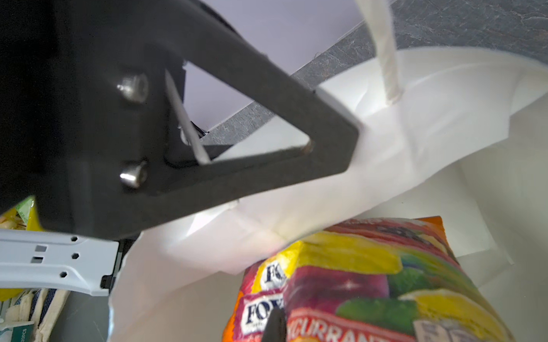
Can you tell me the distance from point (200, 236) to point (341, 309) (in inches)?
2.13

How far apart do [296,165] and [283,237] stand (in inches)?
1.47

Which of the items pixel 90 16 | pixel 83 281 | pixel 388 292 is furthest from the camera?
pixel 83 281

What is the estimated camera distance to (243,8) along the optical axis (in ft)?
1.414

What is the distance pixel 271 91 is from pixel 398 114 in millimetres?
42

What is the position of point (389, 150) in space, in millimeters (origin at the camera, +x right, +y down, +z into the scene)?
(40, -7, 87)

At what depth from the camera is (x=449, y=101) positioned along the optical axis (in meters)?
0.081

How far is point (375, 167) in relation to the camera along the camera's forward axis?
91mm

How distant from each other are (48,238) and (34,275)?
0.110 ft

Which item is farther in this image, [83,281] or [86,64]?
[83,281]

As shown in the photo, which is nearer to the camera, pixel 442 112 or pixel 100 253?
pixel 442 112

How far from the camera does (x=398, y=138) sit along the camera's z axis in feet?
0.279

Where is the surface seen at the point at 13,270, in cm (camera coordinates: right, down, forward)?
(-24.2, 8.7, 24.8)

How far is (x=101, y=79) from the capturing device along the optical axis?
5.7 cm

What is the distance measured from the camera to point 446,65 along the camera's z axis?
3.00 inches

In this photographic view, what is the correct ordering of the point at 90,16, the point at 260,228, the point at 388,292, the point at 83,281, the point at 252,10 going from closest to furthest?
the point at 90,16 < the point at 388,292 < the point at 260,228 < the point at 83,281 < the point at 252,10

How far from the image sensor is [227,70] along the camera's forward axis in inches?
2.48

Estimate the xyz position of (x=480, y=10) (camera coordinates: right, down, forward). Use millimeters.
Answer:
(322, -233, 398)

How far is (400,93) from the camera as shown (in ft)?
0.253

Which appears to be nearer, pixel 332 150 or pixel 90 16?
pixel 90 16

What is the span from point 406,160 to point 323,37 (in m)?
0.486

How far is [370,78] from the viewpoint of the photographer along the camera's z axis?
0.258 feet

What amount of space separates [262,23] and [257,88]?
17.64 inches
